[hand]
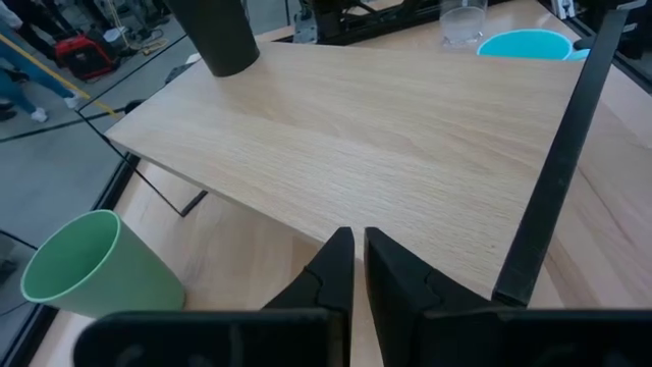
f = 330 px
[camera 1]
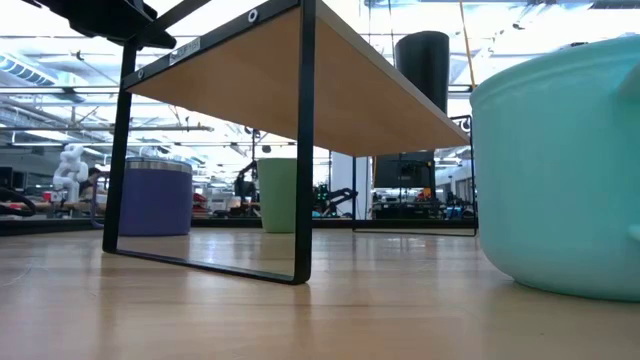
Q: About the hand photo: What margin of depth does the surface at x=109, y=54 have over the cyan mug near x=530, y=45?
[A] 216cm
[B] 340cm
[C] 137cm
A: B
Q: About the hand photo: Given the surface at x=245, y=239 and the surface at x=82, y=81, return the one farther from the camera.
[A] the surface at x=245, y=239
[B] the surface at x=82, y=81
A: B
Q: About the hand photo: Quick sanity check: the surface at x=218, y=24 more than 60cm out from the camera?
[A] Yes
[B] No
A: B
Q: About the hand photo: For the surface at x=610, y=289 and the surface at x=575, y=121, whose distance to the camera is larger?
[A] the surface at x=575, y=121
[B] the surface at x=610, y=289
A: B
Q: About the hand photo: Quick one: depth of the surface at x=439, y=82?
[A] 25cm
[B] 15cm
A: A
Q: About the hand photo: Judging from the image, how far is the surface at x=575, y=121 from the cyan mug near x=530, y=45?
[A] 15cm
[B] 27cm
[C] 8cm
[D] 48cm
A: B
